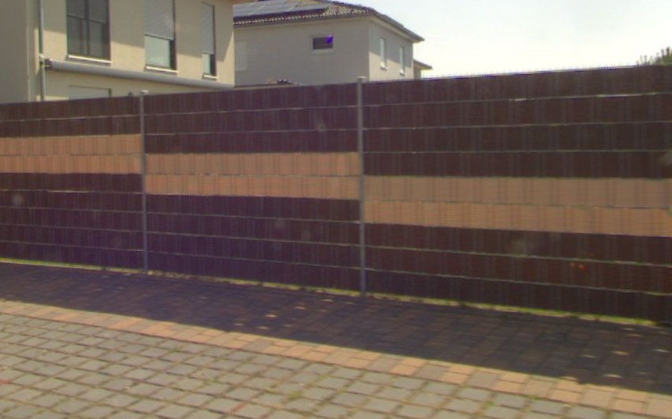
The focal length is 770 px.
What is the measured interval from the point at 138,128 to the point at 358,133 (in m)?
2.55

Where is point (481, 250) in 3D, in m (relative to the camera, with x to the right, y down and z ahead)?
(1.17, 0.31, 6.46)

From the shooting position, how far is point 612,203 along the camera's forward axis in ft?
19.6

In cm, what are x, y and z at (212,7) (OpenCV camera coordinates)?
(-375, -593, 2281)

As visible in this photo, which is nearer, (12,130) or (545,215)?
(545,215)

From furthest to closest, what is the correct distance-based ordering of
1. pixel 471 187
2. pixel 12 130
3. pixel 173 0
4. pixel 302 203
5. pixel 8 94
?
pixel 173 0, pixel 8 94, pixel 12 130, pixel 302 203, pixel 471 187

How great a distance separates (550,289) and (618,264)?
20.8 inches

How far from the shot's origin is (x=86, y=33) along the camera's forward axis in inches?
656

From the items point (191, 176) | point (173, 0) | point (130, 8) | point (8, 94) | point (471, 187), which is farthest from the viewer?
point (173, 0)

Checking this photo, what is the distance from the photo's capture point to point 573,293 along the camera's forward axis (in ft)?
20.1

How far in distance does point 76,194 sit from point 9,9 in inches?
329

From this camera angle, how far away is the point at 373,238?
684 cm

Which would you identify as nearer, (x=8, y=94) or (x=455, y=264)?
(x=455, y=264)

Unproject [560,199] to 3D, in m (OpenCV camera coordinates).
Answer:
(1.71, -0.08, 6.14)

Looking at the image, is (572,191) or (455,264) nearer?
(572,191)

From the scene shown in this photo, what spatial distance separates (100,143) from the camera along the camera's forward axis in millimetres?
8197

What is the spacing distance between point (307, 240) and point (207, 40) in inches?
651

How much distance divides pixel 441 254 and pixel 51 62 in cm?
1150

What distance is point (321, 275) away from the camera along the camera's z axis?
23.3 ft

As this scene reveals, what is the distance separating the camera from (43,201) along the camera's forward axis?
8626 mm

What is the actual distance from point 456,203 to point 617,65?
5.25ft

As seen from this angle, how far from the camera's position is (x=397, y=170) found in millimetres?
6711

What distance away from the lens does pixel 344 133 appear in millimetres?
6905
